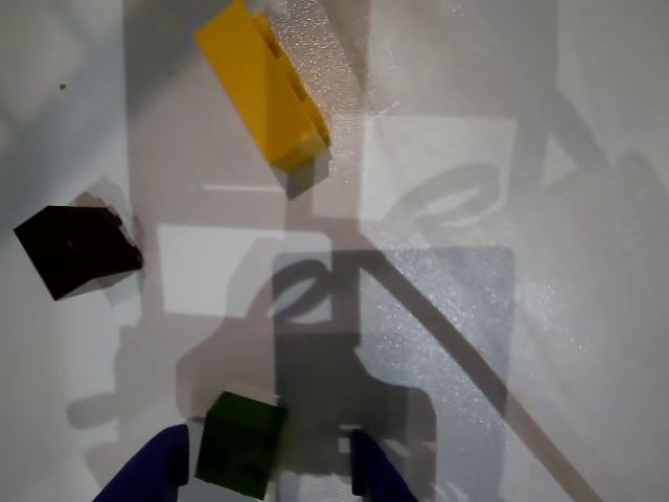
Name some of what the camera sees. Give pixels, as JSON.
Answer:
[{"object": "yellow brick", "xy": [263, 88]}]

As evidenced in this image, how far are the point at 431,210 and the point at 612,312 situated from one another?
0.203 ft

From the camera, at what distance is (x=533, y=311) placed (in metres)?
0.11

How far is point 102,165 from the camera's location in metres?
0.12

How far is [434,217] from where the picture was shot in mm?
112

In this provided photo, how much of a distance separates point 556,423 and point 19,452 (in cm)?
20.6

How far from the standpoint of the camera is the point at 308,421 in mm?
127

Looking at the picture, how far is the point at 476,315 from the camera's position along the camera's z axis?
115 mm

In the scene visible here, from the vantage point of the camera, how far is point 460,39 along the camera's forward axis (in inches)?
4.11

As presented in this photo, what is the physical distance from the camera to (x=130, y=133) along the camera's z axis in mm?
121

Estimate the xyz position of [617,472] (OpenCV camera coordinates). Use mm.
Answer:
(93, 71, 116)

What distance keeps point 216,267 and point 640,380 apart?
13.9 centimetres

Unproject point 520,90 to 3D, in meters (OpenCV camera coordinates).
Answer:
(0.054, -0.047, 0.104)

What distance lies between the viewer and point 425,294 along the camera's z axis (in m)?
0.12
